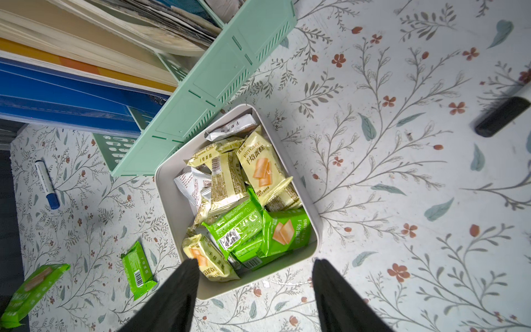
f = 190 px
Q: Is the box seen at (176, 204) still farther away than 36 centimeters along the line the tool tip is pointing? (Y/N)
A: N.
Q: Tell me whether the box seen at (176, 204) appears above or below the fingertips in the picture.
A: Above.
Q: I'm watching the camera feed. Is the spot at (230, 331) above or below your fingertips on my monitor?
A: Below.
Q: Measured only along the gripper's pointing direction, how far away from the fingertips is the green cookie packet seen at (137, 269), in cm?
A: 15.8 centimeters.
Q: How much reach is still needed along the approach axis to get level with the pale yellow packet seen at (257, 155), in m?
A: 0.148 meters.
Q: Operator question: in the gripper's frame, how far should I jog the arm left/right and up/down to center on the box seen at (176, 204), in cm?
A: Left 13.1 centimeters and down 9.9 centimeters.
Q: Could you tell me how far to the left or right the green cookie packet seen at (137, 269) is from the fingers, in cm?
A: Left 22.1 centimeters.
